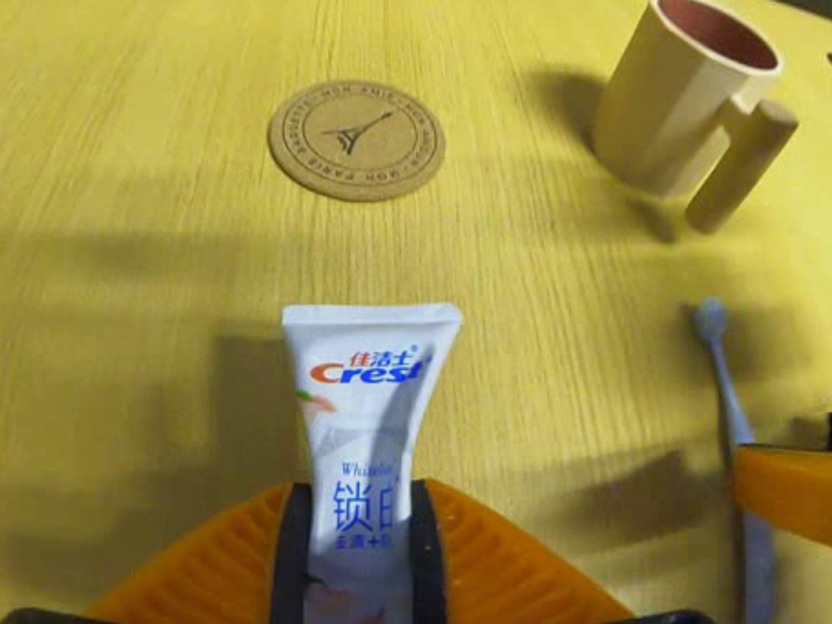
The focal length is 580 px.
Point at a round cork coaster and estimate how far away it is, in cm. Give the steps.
Location: (356, 141)
Opposite edges: (269, 141), (444, 141)
Size in pixels = 444 - 269 = 175 px
Actual size ≈ 9.2 cm
Depth = focal length × actual size / size in pixels = 580 × 9.2 / 175 = 30.5 cm
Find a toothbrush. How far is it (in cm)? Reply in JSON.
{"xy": [728, 405], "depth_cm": 21.9}
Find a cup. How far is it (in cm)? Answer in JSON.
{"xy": [686, 95], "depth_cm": 24.5}
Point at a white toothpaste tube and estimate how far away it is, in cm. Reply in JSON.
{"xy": [367, 387], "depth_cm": 13.8}
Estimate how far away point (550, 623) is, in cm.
7.5
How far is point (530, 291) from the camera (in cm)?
25.1
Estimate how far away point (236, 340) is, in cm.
21.9
